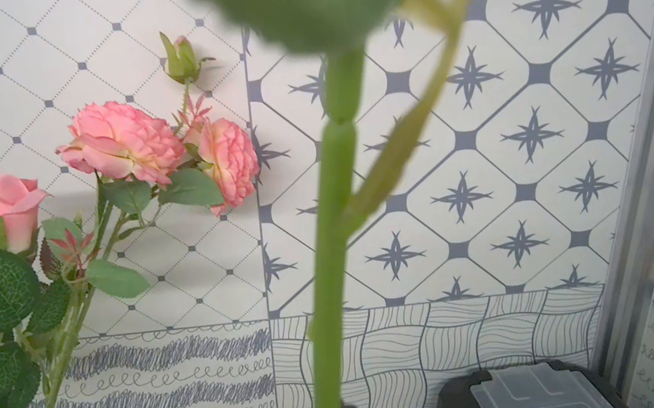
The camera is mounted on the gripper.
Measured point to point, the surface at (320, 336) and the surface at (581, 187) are 0.467 metres apart.
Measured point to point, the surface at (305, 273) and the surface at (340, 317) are 0.383 metres apart.
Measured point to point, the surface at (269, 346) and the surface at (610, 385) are 0.369 metres apart.
